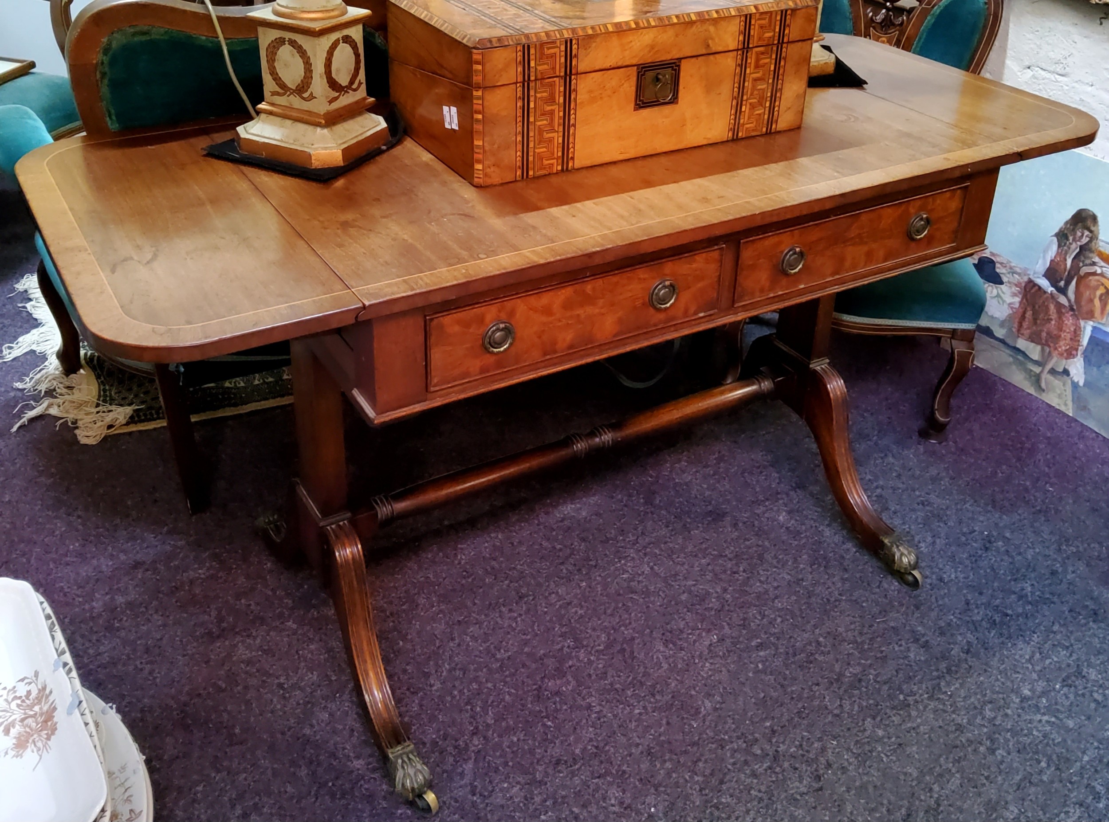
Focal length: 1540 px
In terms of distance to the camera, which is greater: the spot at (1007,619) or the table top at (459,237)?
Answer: The spot at (1007,619)
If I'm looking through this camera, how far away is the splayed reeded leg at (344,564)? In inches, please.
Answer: 82 in
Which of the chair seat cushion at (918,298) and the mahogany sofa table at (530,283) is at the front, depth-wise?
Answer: The mahogany sofa table
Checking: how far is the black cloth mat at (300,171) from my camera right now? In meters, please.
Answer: 1.94 m
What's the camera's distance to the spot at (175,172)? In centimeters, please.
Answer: 195 cm
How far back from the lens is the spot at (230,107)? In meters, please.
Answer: 2.17 m
